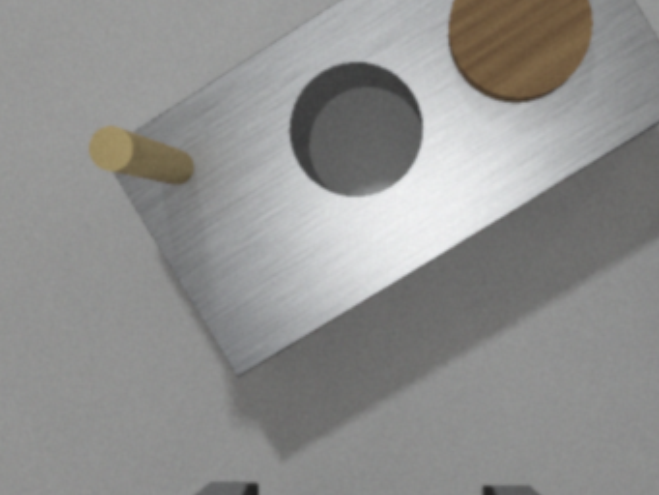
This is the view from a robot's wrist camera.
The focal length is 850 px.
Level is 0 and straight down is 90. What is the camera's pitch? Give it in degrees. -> 83
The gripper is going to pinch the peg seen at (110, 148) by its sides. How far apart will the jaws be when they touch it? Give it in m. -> 0.009
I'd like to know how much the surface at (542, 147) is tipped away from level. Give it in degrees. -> 0
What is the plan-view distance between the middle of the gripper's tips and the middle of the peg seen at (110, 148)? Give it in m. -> 0.090
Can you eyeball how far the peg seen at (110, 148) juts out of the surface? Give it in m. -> 0.045
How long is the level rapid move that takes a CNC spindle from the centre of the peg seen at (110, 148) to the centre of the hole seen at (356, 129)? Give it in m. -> 0.048
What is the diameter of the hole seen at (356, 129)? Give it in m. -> 0.035
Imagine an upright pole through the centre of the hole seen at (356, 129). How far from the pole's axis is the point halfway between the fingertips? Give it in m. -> 0.080
